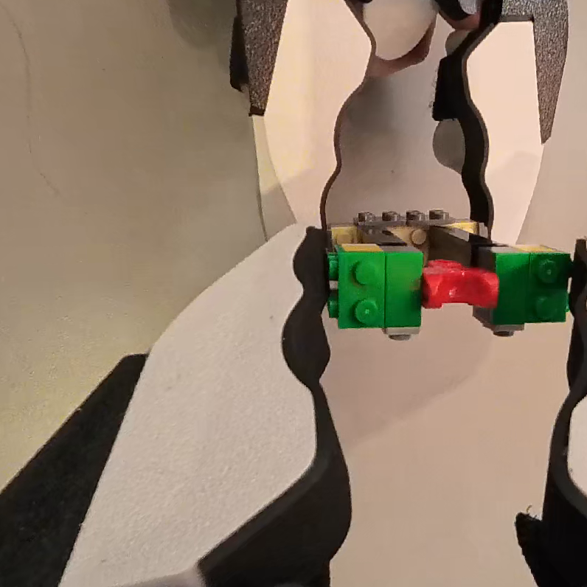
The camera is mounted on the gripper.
Q: What's the straight distance from the surface at (331,260) over to the surface at (35,513)?
(A) 66 millimeters (B) 34 millimeters (C) 128 millimeters
A: A
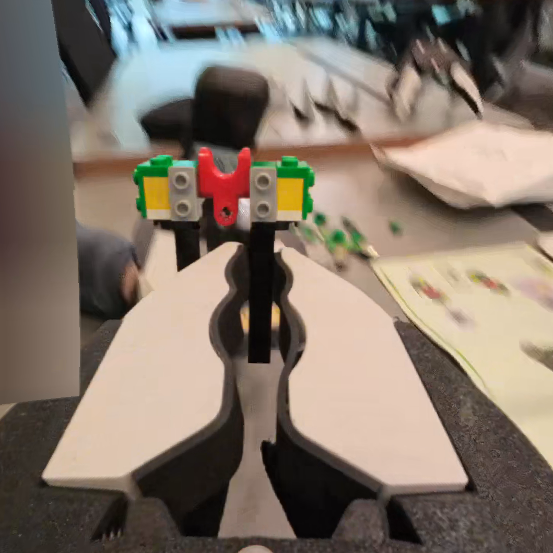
Q: What's the straight distance from the surface at (372,169) over to the surface at (316,19)?
(A) 45142 millimeters (B) 5021 millimeters (C) 10441 millimeters (D) 21710 millimeters
A: B
